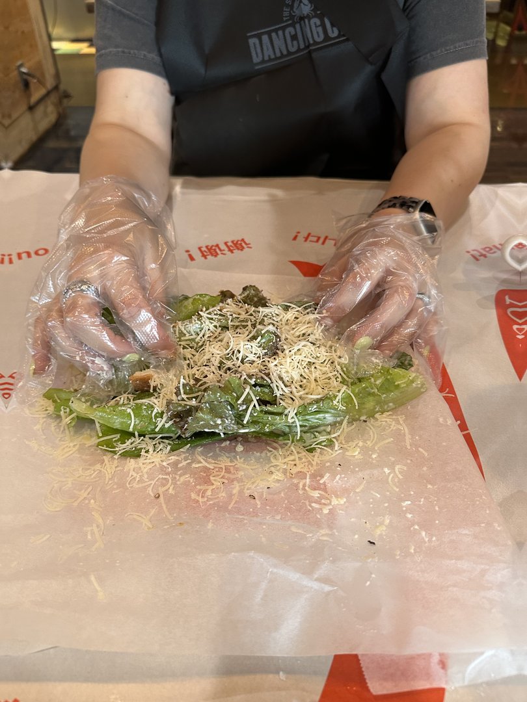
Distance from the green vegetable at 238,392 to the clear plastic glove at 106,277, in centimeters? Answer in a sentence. Measured point to point, the clear plastic glove at 106,277 and the green vegetable at 238,392 are 15.8 centimeters apart.
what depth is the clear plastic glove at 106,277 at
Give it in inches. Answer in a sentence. The camera is separated from the clear plastic glove at 106,277 by 32.2 inches.
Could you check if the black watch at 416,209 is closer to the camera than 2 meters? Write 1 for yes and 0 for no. 1
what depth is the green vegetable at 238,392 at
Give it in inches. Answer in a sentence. Seen from the camera, the green vegetable at 238,392 lies at a depth of 30.3 inches.
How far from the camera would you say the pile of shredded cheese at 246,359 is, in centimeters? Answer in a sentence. The distance between the lens and the pile of shredded cheese at 246,359 is 78.9 centimeters.
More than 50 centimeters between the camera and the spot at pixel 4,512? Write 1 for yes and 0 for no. 1
